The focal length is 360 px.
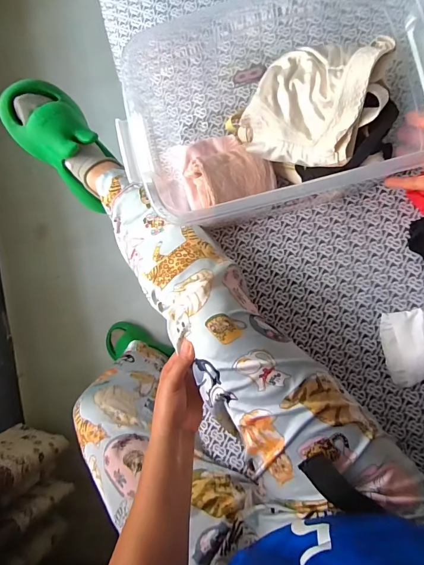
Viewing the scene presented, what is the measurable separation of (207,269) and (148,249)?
0.103 meters

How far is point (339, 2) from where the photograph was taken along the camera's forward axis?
551mm

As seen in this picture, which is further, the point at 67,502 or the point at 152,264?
the point at 67,502

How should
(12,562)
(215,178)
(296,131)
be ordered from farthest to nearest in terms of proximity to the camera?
1. (12,562)
2. (215,178)
3. (296,131)

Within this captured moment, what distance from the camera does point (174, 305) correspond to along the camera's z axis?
45.2 cm

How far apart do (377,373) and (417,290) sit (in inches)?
5.26

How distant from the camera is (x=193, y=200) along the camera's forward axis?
1.766 ft

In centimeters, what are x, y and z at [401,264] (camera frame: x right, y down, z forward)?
(27.8, -2.7, 52.3)

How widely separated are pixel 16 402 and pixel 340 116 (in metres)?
1.129

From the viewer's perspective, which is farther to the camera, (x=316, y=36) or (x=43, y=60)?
(x=43, y=60)

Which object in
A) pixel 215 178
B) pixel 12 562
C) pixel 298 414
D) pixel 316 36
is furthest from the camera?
pixel 12 562

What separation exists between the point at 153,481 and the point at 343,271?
14.90 inches

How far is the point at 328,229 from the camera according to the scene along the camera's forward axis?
0.538 metres

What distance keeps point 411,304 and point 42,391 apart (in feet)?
3.348

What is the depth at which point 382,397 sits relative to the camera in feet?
1.709

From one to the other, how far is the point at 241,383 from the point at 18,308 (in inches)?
37.60

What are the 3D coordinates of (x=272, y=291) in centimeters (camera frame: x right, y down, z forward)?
(9.3, 1.4, 54.6)

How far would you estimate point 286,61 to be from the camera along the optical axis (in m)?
0.448

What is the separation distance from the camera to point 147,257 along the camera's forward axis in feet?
1.655

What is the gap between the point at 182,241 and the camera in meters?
0.481

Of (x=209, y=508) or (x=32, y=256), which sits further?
(x=32, y=256)

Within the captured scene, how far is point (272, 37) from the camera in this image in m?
0.565

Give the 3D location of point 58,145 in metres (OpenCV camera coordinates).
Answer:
(-0.256, -0.228, 0.596)
